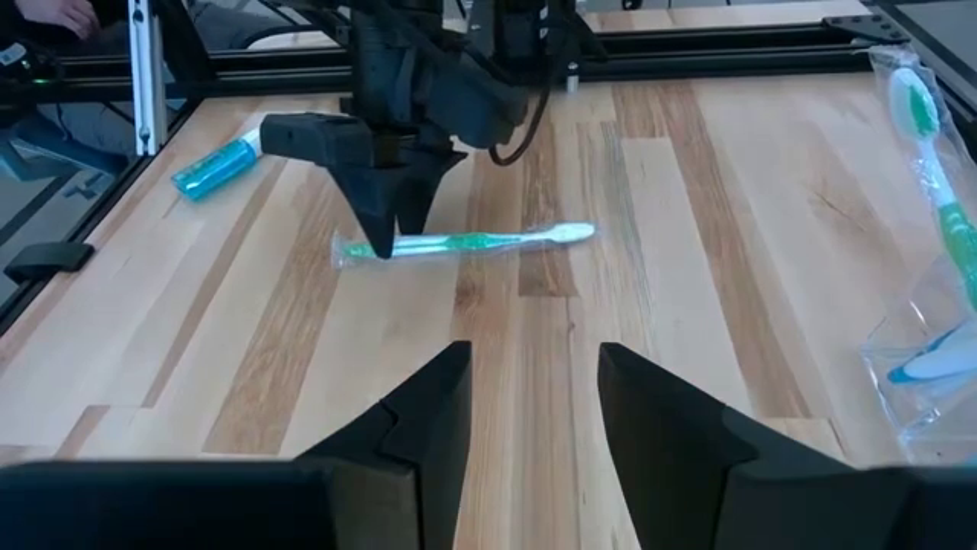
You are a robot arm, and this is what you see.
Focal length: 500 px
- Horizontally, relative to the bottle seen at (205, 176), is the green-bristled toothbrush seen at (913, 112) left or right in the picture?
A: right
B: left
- A
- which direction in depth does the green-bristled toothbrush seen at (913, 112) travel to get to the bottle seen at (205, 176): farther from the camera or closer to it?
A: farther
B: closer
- A
